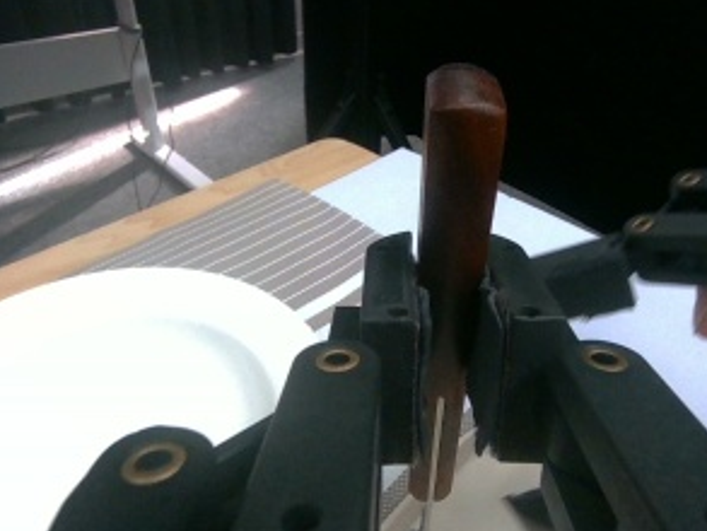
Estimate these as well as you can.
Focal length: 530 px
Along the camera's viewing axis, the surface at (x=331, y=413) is 2.4in out.
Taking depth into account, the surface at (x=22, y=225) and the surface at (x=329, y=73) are 36.0in apart.
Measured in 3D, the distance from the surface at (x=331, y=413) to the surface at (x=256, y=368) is 8.9in.
